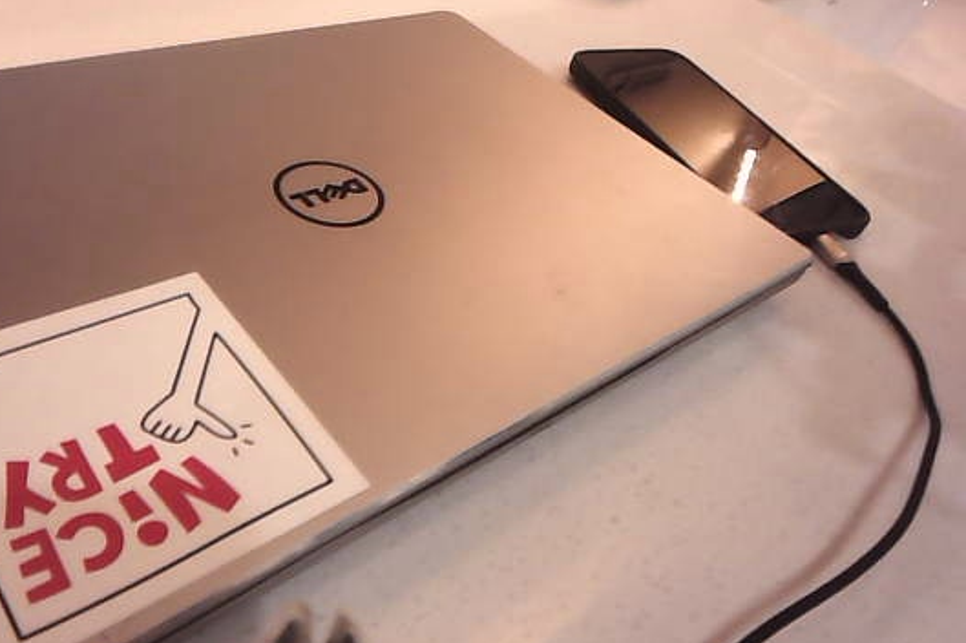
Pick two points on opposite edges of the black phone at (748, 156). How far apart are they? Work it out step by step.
Physical span ≈ 17.1 cm
Endpoints: (595, 49), (859, 233)
Apparent span = √((859 − 595)² + (233 − 49)²) = 322 px
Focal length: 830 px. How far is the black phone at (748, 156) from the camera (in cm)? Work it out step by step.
Depth = focal length × physical span / apparent span = 830 × 17.1 / 322 = 44.1 cm
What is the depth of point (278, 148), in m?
0.313
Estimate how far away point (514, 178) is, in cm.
33.1
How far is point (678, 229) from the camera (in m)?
0.327
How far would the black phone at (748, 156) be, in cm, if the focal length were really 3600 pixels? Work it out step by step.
Depth = focal length × physical span / apparent span = 3600 × 17.1 / 322 = 191.2 cm
